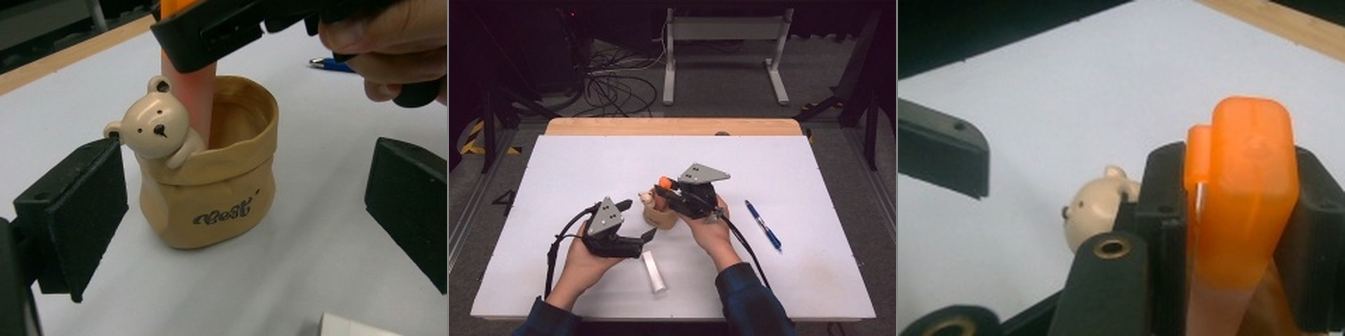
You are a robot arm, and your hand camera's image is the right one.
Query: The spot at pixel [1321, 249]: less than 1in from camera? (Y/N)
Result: N
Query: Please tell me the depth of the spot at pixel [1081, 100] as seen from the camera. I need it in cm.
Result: roughly 35.6cm
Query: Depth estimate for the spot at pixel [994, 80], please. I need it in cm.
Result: roughly 39.6cm
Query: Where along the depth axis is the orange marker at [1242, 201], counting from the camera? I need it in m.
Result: roughly 0.077m
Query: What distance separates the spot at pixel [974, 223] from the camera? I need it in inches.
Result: roughly 10.5in
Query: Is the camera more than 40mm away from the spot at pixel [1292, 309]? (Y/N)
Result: Y
